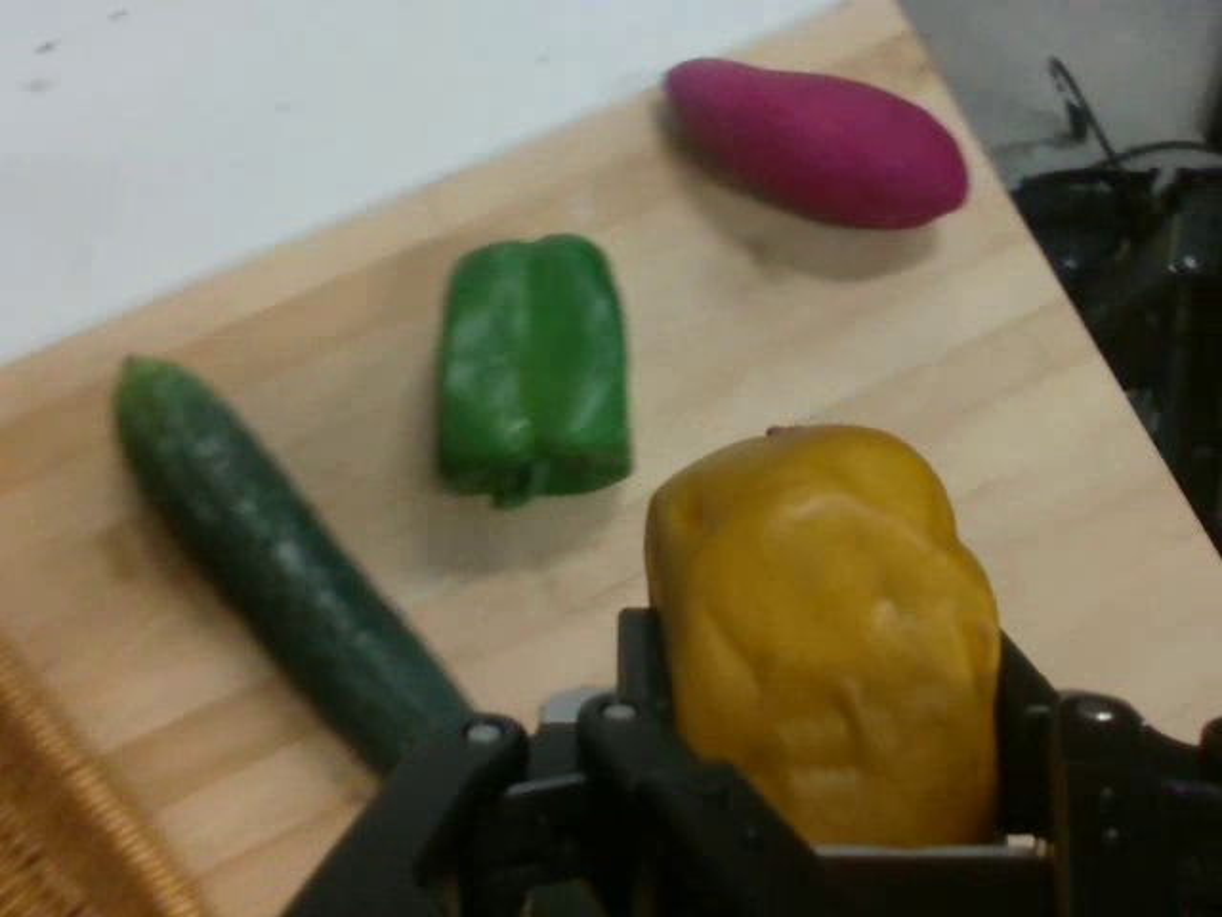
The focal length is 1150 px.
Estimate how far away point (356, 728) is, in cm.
36.0
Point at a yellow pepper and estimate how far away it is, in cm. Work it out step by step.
Position in the image: (825, 602)
Opposite edges: (667, 645), (999, 630)
Apparent size = √((999 - 667)² + (645 - 630)²) = 332 px
Real size ≈ 4.2 cm
Depth = focal length · real size / apparent size = 1150 · 4.2 / 332 = 14.5 cm
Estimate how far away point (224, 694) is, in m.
0.39
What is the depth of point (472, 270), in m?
0.37
